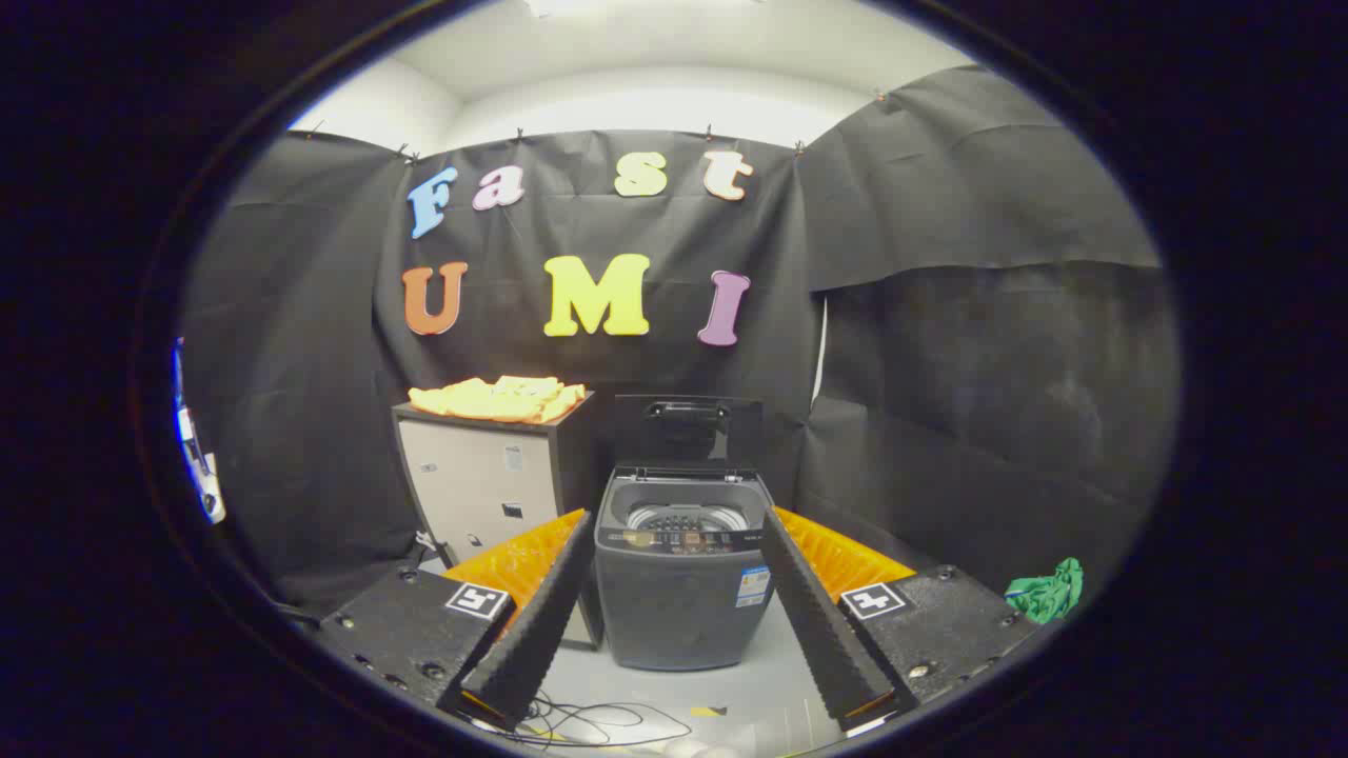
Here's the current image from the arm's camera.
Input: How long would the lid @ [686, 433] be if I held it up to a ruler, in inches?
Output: 14 inches
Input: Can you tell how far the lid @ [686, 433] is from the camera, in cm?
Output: 79 centimetres
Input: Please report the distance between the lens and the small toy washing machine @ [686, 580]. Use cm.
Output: 49 centimetres
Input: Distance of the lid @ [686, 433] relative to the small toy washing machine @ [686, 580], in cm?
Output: 40 centimetres
